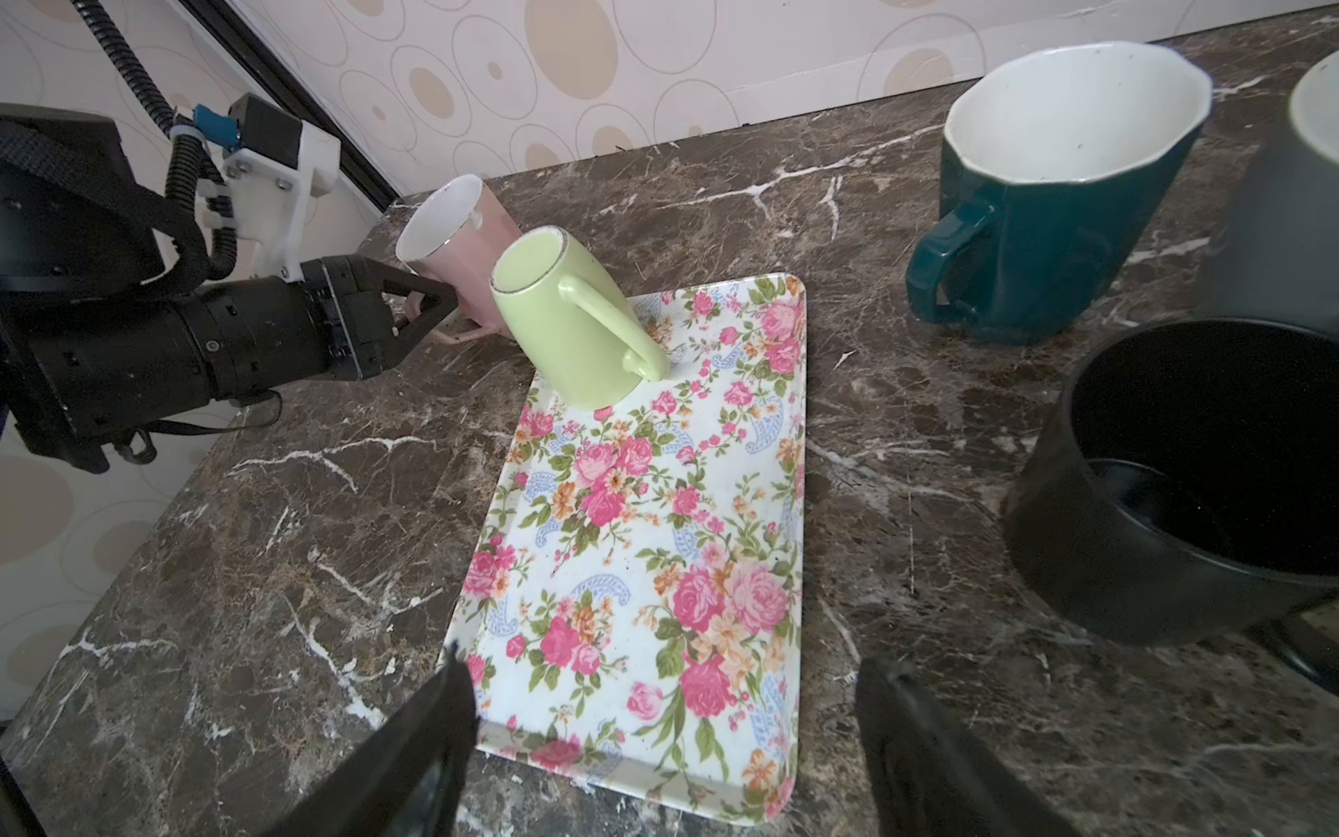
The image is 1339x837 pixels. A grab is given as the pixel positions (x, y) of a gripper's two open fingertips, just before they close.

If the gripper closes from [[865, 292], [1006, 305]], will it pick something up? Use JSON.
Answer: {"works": false, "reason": "off_balance"}

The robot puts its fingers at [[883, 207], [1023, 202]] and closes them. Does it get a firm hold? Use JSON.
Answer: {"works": true}

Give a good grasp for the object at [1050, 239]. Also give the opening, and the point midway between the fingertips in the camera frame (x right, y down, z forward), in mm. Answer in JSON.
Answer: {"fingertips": [[915, 229], [1174, 240]], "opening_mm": 90, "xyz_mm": [156, -72, 201]}

